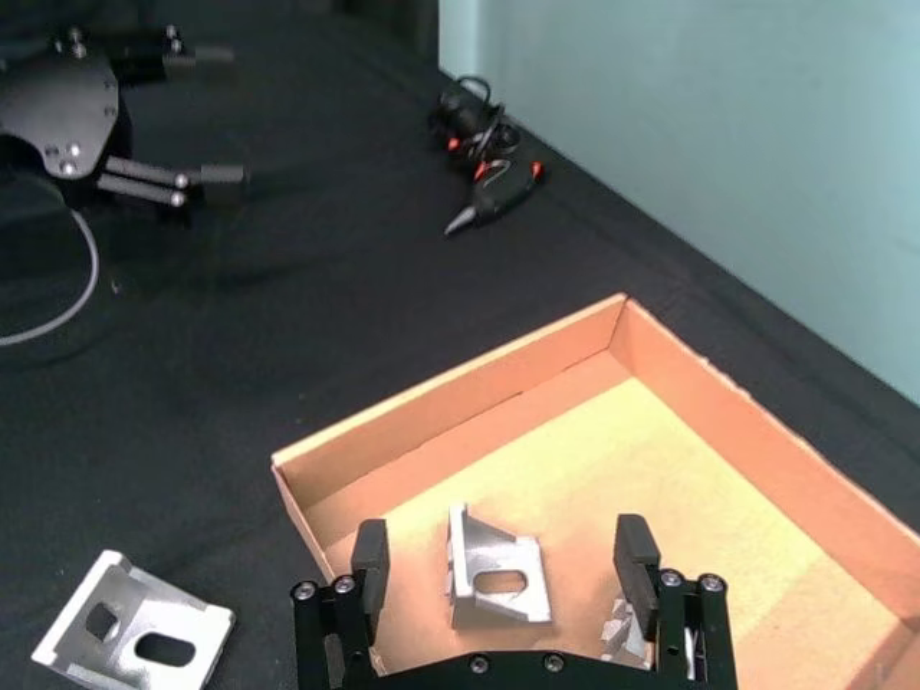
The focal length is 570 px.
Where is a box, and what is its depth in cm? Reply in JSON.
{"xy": [590, 420], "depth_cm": 29.9}
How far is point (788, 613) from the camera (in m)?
0.24
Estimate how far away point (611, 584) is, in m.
0.24
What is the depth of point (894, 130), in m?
0.52
